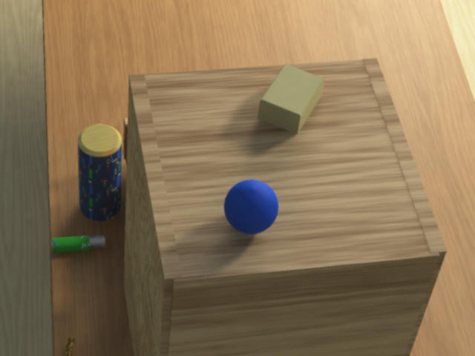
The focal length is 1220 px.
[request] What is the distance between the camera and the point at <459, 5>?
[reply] Approximately 2.83 m.
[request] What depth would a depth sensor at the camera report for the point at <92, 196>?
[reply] Approximately 1.52 m.
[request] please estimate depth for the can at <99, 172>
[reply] Approximately 1.48 m.
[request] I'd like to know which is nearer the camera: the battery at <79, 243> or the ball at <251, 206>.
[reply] The ball.
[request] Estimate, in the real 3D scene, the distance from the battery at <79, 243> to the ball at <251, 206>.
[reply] Approximately 0.50 m.
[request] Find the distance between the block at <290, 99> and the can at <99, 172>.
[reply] Approximately 0.38 m.
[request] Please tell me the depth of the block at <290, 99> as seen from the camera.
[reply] Approximately 1.18 m.
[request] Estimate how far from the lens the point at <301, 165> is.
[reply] Approximately 1.16 m.
